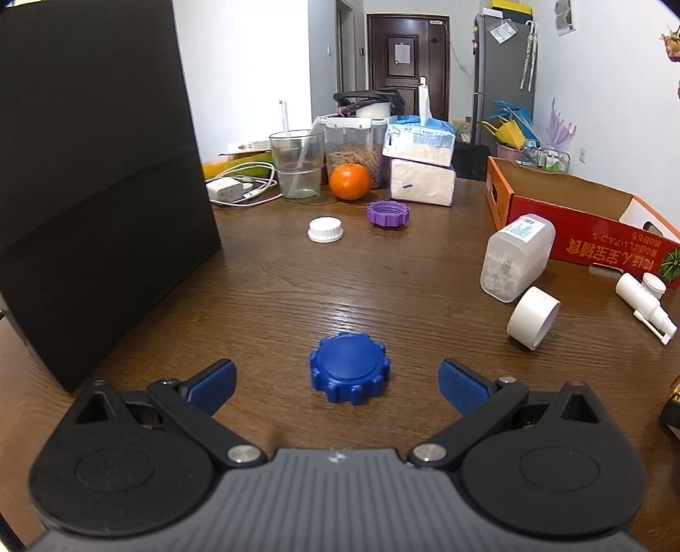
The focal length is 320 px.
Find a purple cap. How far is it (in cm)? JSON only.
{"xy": [383, 213], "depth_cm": 39.6}
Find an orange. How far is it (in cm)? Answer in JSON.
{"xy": [350, 181], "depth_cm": 46.7}
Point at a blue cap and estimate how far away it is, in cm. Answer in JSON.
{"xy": [348, 367], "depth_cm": 20.1}
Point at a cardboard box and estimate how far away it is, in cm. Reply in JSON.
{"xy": [603, 225], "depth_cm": 28.4}
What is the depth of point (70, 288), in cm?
18.8
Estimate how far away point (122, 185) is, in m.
0.226
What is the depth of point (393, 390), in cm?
20.5
